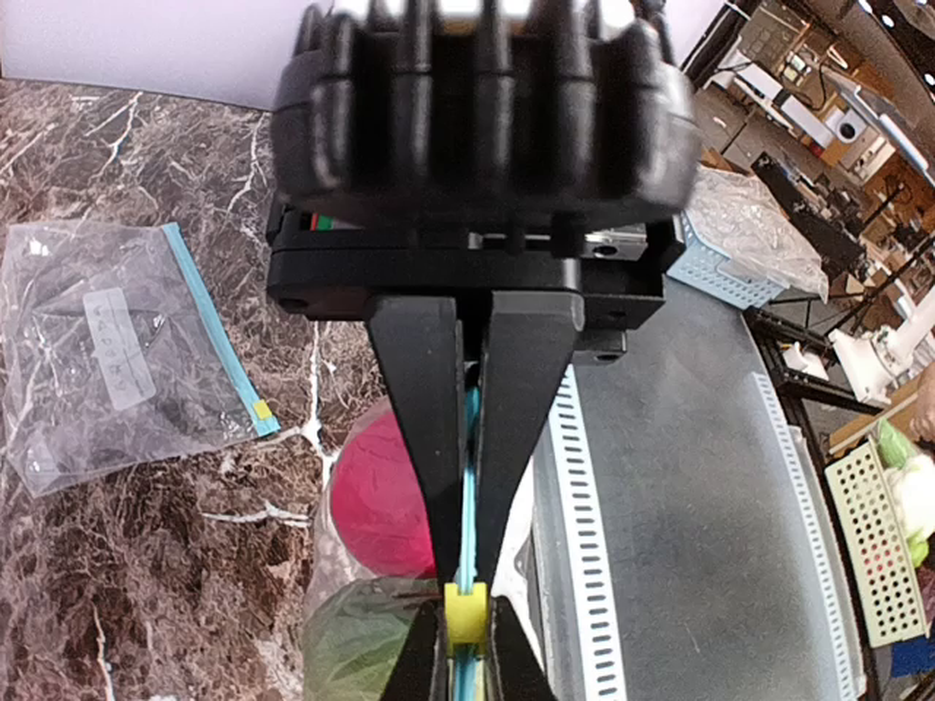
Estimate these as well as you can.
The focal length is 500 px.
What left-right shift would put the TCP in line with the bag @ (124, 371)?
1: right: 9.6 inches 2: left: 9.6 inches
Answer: 2
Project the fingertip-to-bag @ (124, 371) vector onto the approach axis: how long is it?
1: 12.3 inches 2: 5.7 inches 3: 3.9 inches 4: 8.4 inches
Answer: 4
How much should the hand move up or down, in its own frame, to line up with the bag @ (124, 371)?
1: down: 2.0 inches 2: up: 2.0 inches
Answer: 1
